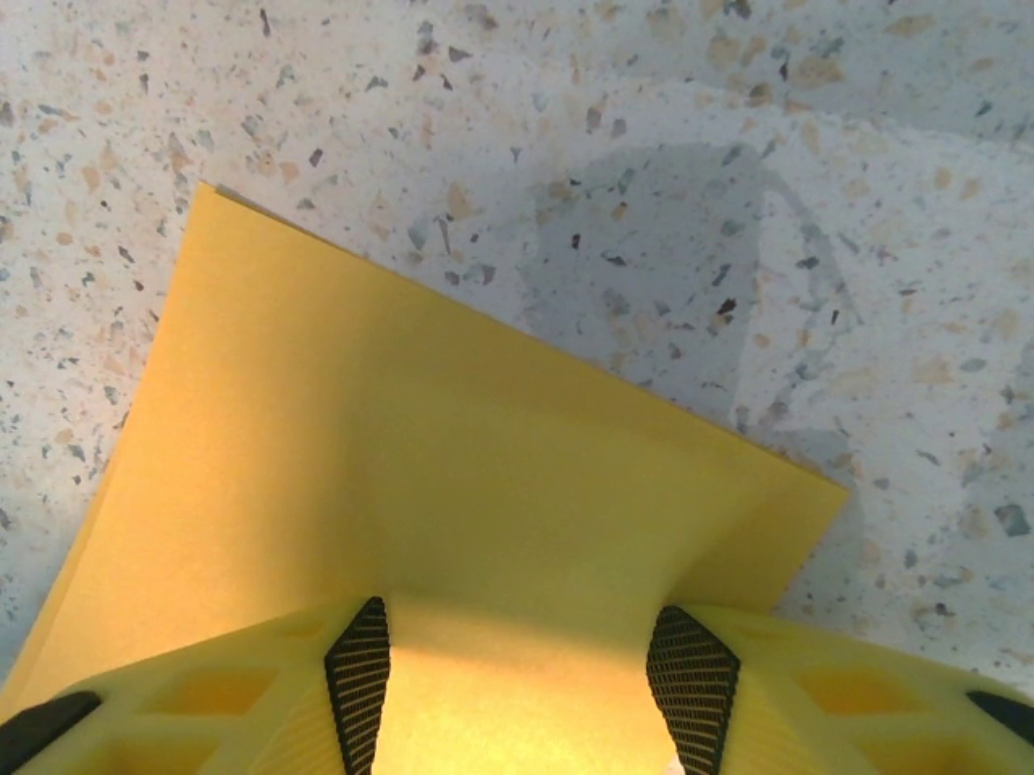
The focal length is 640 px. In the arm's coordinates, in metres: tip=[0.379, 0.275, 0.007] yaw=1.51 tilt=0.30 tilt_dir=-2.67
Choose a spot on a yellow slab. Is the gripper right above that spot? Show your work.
Yellow slab: pixel (340, 431)
Going straight down, the gripper lands at: (528, 628)
Offset right in the image ~ -0.027 m
Offset up in the image ~ 0.030 m
Image right, in the arm's axes = (cos(yaw), sin(yaw)) = (cos(1.51), sin(1.51)) = (0.061, 0.998)
Image up, in the arm's axes = (-sin(yaw), cos(yaw)) = (-0.998, 0.061)
Move = offset right * image right + offset up * image up = -0.027 * (0.061, 0.998) + 0.030 * (-0.998, 0.061) = (-0.032, -0.025) m
Target = tip + move = (0.379, 0.275) + (-0.032, -0.025) = (0.347, 0.250) m
Length of the move = sqrt((-0.032)**2 + (-0.025)**2) = 0.041 m
Lined up (within 0.02 m)? 0.041 >= 0.02, so no
